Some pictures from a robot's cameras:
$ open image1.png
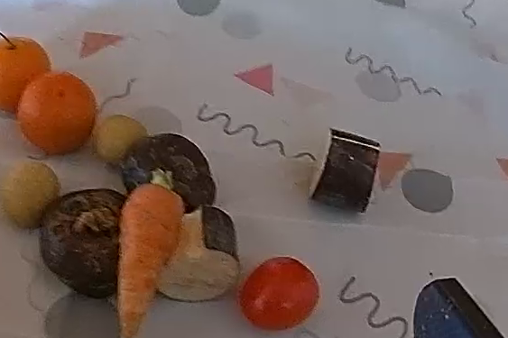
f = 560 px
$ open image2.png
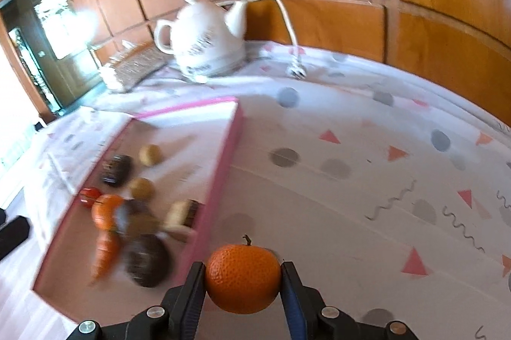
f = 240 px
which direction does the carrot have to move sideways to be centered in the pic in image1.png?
right
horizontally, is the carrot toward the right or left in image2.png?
left
